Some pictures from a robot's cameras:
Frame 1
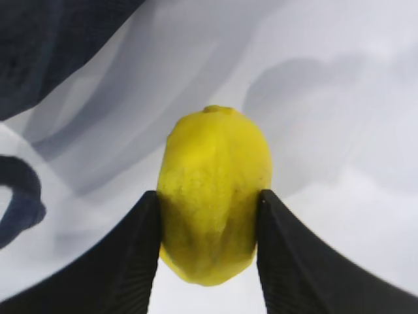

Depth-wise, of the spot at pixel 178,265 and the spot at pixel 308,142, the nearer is the spot at pixel 178,265.
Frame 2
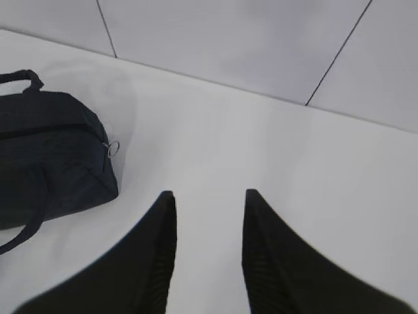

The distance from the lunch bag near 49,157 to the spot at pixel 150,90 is 31.1 cm.
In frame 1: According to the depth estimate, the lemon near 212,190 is 10.2 cm from the camera.
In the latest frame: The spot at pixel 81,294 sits 6.2 cm from the camera.
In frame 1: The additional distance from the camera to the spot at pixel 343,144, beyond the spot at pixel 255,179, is 5.6 cm.
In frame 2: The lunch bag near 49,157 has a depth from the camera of 40.0 cm.
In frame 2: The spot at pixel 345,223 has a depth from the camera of 55.6 cm.
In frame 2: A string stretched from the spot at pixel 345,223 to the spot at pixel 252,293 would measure 50.8 cm.
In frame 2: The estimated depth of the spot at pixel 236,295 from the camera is 50.3 cm.
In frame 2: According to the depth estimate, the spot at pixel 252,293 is 10.6 cm from the camera.
